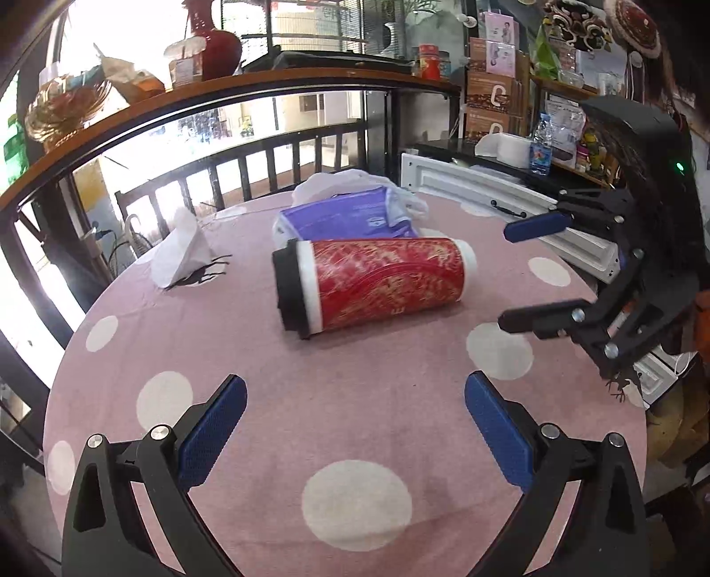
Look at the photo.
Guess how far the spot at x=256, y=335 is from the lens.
~25.4 centimeters
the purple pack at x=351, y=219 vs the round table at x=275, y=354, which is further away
the purple pack
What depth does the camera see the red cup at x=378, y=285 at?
~21.5 centimeters
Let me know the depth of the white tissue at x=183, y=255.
~30.2 centimeters
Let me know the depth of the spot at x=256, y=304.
~28.8 centimeters
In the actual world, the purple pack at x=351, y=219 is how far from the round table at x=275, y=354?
~17.9 centimeters
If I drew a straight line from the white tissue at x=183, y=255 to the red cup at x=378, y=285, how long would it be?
~26.1 centimeters
